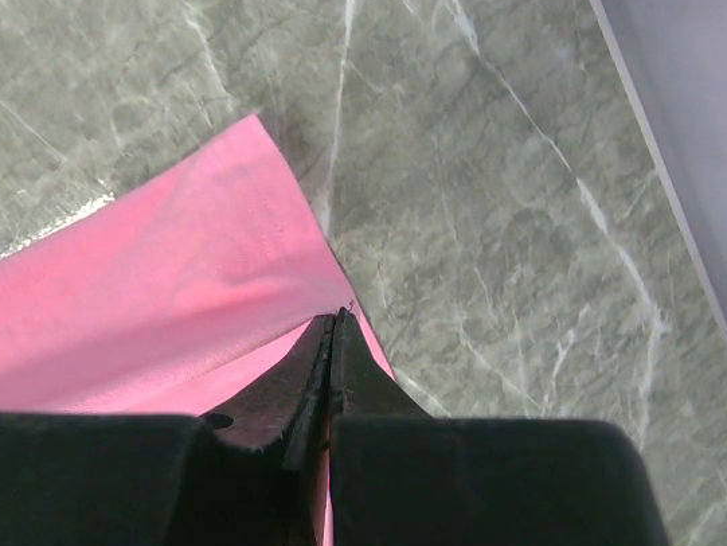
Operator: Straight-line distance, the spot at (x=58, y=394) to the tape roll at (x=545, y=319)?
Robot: I can't find the tape roll in this picture.
Operator: The spot at (x=691, y=327) vs the spot at (x=97, y=392): is the first one nearer the camera?
Robot: no
Operator: Using depth, how far is the spot at (x=277, y=63) from the spot at (x=157, y=347)?
Robot: A straight line from the spot at (x=277, y=63) to the spot at (x=157, y=347) would be 13.6 cm long.
Operator: Let me know the depth of the pink cloth at (x=171, y=305).
Robot: The pink cloth at (x=171, y=305) is at a depth of 23.3 cm.
